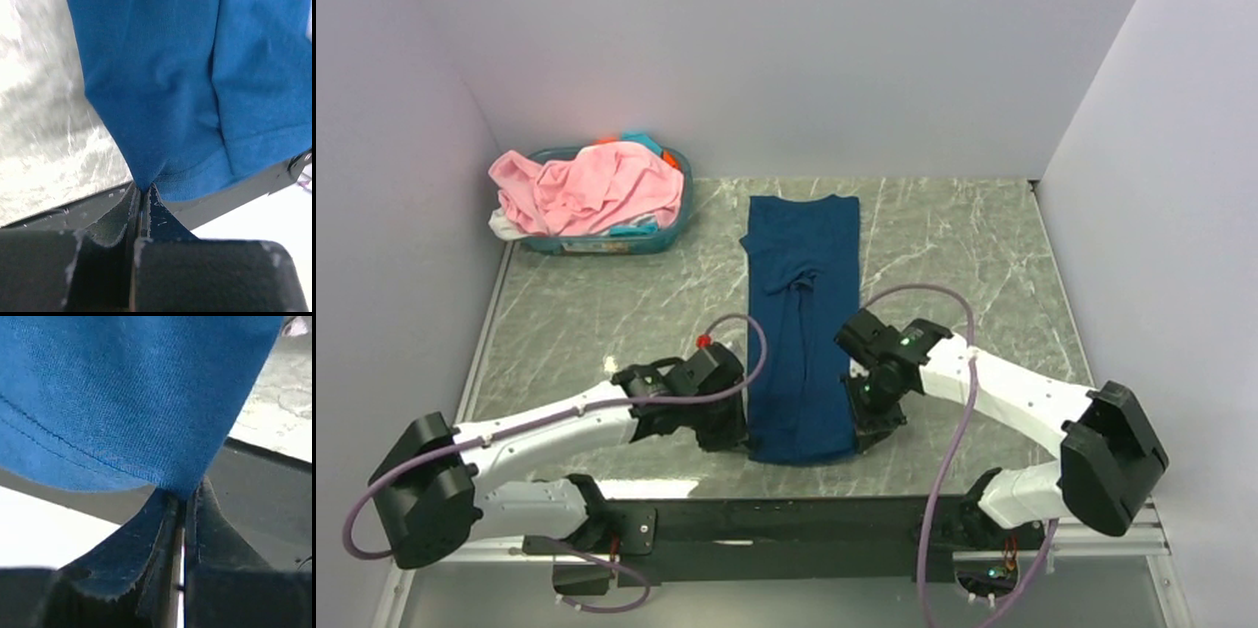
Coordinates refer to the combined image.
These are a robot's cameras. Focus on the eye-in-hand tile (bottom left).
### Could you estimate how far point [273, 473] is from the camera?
Depth: 24.0 cm.

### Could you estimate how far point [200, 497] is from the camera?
Depth: 12.1 cm.

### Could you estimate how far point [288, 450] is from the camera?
Depth: 22.4 cm.

